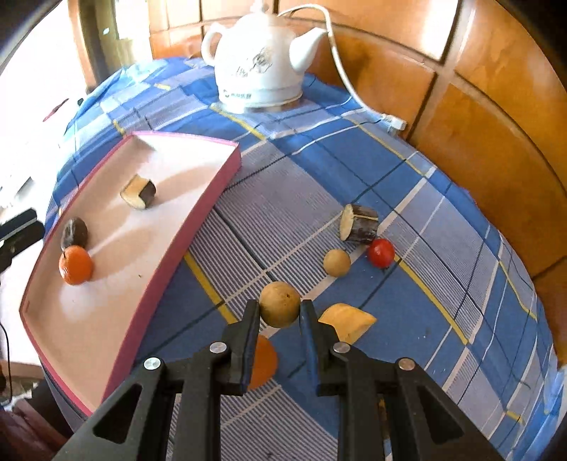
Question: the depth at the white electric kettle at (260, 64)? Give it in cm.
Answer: 22.3

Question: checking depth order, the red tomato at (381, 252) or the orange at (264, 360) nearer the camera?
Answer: orange

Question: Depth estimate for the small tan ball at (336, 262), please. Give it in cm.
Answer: 17.3

